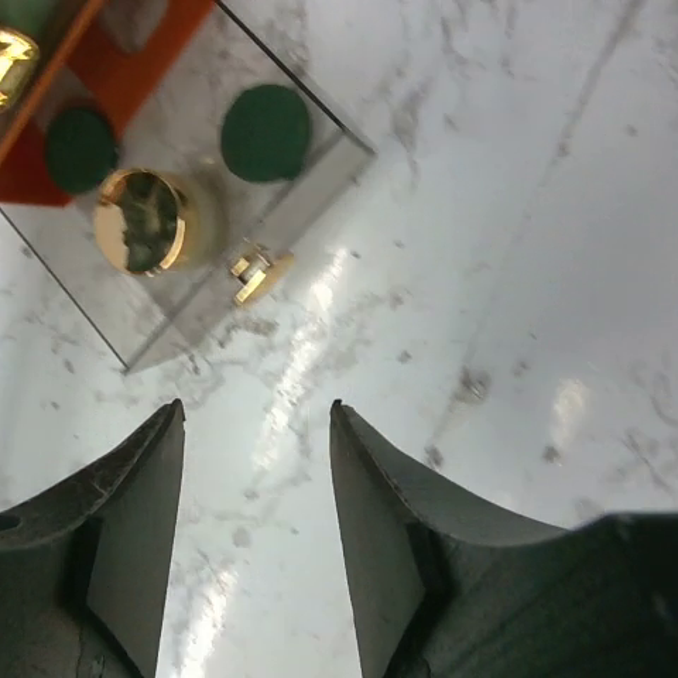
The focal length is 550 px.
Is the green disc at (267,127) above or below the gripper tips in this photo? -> The green disc at (267,127) appears above the gripper tips in the photo.
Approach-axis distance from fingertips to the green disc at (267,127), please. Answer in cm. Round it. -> Close to 19 cm.
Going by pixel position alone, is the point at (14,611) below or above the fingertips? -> In the image, the point at (14,611) is below the fingertips.
